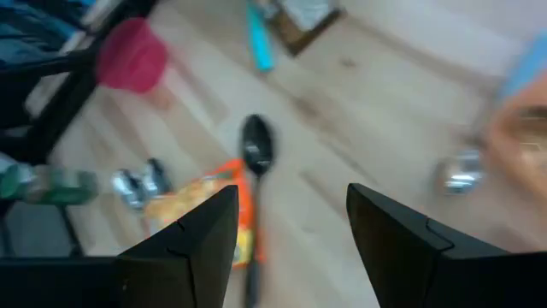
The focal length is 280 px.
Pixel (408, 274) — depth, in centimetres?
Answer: 6.8 cm.
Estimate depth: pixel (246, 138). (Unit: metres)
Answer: 0.314 m.
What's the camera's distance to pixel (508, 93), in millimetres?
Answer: 231 mm.
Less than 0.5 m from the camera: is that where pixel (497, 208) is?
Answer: Yes.
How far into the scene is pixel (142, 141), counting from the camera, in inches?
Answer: 16.7 in.
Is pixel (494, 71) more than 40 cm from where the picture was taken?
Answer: No.
